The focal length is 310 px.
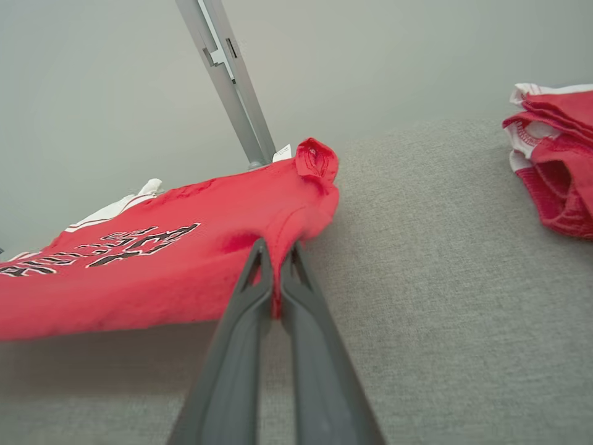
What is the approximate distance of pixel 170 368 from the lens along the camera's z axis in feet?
0.671

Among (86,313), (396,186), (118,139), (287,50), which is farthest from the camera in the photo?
(118,139)

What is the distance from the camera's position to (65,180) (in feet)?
2.557

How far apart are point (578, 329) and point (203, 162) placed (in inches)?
28.49

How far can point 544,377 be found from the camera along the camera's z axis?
15.0 centimetres

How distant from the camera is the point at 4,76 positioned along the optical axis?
0.610 meters

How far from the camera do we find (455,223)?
232mm

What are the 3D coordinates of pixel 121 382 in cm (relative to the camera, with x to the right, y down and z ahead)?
(-12.6, 11.6, 20.7)

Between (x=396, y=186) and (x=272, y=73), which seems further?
(x=272, y=73)

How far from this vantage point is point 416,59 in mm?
595

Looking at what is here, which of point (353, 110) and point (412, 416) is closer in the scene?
point (412, 416)

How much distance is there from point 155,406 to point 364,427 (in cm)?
19.1

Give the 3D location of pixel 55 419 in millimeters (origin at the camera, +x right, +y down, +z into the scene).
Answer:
(-174, 144, 199)

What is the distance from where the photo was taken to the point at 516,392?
14.9cm

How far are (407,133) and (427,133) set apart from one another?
2.4 centimetres

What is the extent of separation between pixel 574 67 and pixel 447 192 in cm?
59.1

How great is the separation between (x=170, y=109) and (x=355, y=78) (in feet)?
1.332

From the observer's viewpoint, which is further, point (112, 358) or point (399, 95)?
point (399, 95)

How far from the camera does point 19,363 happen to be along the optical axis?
9.87 inches

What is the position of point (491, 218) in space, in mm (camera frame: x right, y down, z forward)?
(137, -3, 226)

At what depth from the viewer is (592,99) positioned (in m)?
0.231

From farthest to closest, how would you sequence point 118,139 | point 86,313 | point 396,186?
point 118,139, point 396,186, point 86,313

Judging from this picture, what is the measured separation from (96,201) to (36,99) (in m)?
0.295
